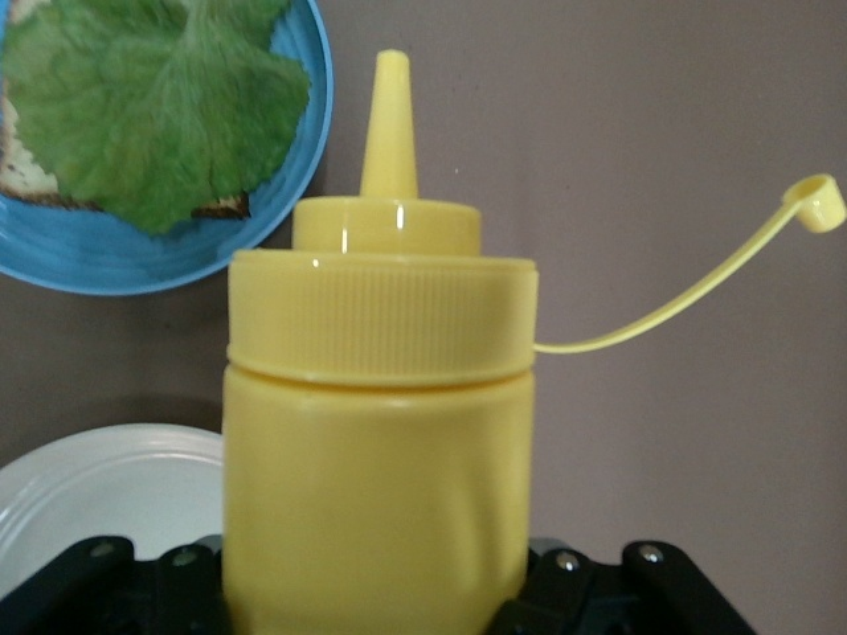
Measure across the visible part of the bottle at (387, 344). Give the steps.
Physical span ≈ 5.6 cm
Edges: (231, 339), (532, 350)
Span in pixels = √((532 - 231)² + (350 - 339)²) = 301 px
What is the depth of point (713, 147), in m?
0.30
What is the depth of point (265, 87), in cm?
23.2
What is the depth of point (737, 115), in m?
0.31
